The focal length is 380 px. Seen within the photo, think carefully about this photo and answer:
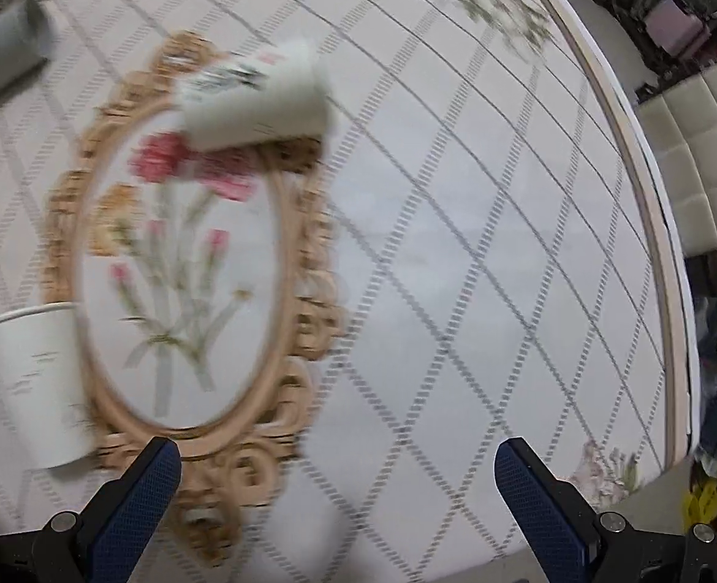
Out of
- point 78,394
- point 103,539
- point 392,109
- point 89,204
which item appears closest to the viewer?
point 103,539

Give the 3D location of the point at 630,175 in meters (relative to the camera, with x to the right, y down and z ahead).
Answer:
(0.273, -0.124, 0.294)

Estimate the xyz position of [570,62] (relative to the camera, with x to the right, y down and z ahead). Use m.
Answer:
(0.234, -0.259, 0.312)

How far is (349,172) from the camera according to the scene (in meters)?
0.242

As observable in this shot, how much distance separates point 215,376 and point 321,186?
0.135 metres

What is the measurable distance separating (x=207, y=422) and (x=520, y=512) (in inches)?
7.04

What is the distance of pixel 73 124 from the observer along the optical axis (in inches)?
8.59

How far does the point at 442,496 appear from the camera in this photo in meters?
0.214

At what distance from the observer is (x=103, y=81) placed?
0.228 metres

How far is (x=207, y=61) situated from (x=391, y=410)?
0.959ft

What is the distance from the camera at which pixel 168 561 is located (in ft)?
0.582

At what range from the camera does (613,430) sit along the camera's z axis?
244 millimetres

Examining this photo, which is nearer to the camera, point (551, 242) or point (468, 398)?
point (468, 398)

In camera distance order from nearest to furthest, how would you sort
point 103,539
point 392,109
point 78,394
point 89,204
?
point 103,539 → point 78,394 → point 89,204 → point 392,109

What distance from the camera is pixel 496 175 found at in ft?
0.856

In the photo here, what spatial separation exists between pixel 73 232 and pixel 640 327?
45.5 centimetres

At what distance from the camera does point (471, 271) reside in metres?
0.243

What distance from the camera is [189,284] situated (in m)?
0.213

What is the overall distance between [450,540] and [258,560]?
0.129 meters

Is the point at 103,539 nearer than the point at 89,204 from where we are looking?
Yes

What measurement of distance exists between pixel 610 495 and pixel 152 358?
0.368 m

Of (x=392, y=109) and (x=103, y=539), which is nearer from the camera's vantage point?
(x=103, y=539)

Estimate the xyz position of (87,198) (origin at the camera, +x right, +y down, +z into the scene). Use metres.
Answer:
(-0.188, -0.071, 0.211)
